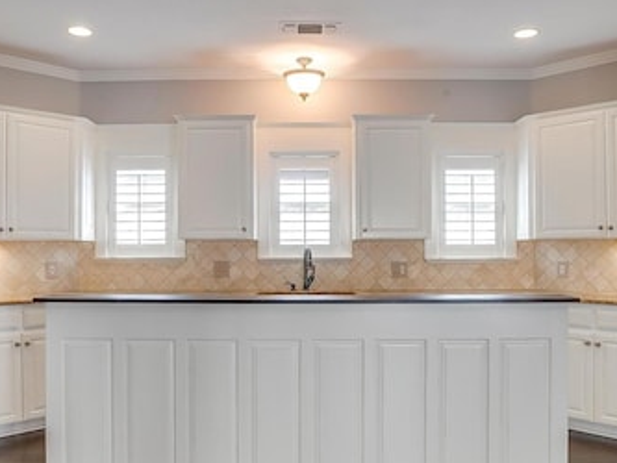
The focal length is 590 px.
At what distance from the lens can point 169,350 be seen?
7.99 ft

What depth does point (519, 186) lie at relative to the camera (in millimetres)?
4687

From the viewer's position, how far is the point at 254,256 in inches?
187

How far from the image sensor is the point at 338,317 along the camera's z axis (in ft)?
8.00

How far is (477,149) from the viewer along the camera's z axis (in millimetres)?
4788

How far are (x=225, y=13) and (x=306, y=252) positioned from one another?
6.02 ft

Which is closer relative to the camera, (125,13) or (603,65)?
(125,13)

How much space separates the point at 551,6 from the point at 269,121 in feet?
7.24

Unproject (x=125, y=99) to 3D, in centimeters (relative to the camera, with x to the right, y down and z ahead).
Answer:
(-150, -108, 484)

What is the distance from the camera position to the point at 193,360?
2.43m

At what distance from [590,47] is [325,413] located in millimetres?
3405

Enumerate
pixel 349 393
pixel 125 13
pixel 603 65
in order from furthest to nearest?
pixel 603 65, pixel 125 13, pixel 349 393

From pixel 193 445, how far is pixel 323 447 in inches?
21.3

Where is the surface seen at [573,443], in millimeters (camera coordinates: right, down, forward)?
(1779, 1429, 3898)

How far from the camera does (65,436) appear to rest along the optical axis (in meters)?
2.45

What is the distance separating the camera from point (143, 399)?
7.98ft

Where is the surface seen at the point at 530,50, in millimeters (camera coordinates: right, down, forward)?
(1628, -1318, 4366)

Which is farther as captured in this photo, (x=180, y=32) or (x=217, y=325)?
(x=180, y=32)

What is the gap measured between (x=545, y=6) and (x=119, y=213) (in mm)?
3404

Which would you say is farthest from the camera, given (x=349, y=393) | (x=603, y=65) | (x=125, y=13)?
(x=603, y=65)

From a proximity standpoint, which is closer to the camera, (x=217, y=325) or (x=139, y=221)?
(x=217, y=325)

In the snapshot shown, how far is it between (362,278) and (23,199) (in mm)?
2622

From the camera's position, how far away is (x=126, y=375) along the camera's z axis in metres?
2.44
